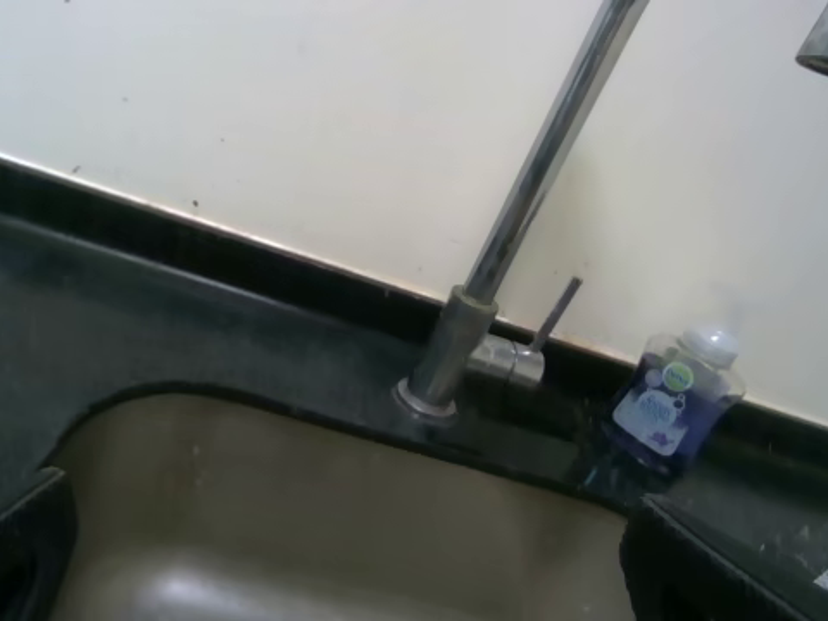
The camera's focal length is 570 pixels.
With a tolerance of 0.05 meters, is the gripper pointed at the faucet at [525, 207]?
no
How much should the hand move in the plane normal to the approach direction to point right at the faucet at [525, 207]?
right by 0.108 meters, down by 0.035 meters
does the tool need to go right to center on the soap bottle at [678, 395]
yes
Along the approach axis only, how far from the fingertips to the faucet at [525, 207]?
0.288 meters
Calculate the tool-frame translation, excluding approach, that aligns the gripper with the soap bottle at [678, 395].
right by 0.251 meters, down by 0.187 meters
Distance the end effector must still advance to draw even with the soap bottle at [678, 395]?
0.292 meters
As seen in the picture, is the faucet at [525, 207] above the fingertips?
yes
